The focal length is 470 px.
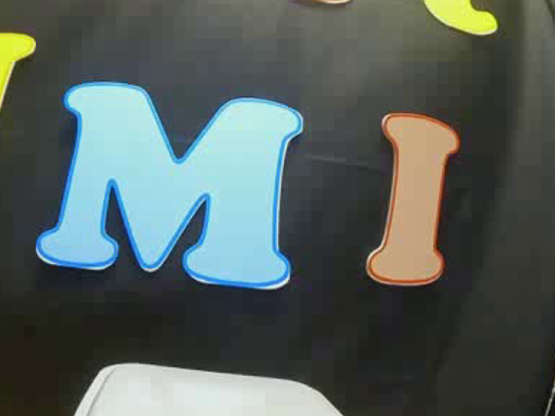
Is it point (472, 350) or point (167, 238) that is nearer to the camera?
point (167, 238)

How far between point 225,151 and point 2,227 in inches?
13.32

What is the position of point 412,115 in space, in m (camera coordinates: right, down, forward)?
(0.222, -0.171, 0.707)

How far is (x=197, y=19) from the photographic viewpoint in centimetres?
66.1

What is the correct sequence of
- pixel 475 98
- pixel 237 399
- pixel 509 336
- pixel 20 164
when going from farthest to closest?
pixel 475 98, pixel 509 336, pixel 20 164, pixel 237 399

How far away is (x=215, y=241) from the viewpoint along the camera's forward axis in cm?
59.4

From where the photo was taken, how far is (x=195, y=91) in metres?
0.635

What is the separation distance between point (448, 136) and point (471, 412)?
53.3 cm

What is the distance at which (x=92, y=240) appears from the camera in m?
0.562

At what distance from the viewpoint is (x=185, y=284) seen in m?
0.594

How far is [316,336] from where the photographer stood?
2.134ft

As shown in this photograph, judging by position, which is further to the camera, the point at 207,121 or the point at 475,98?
the point at 475,98

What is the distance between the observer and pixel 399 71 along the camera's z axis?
72.8 centimetres

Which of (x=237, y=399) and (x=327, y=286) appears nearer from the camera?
(x=237, y=399)

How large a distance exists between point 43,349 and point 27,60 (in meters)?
0.494

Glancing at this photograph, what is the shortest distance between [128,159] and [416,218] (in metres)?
0.442

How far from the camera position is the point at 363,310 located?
673 millimetres

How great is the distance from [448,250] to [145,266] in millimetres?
480

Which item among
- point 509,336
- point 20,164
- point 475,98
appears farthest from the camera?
point 475,98

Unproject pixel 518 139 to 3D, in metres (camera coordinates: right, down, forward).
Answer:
(0.450, -0.150, 0.755)

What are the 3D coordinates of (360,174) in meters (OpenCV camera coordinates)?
(0.125, -0.058, 0.675)

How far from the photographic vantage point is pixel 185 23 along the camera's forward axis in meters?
0.655

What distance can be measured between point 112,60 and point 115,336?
45.8cm
